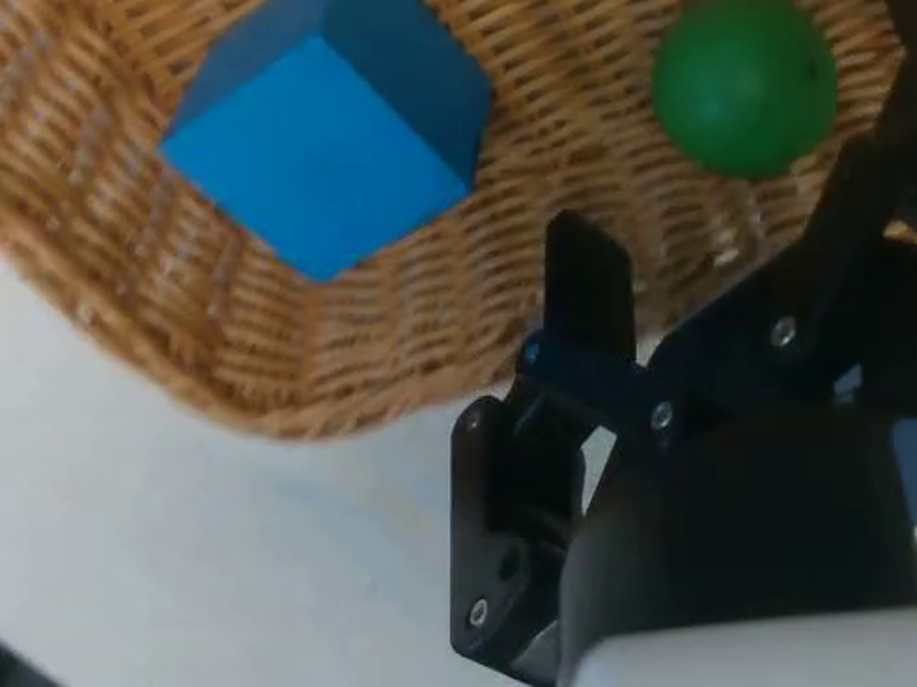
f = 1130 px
Suppose two grippers wait at opposite side edges of the image. Which one, right or left, has the shorter reach to the green ball? Answer in JSON. -> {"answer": "right"}
Where should a highlight box go to cover the green ball, left or right? Answer in JSON. -> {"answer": "right"}
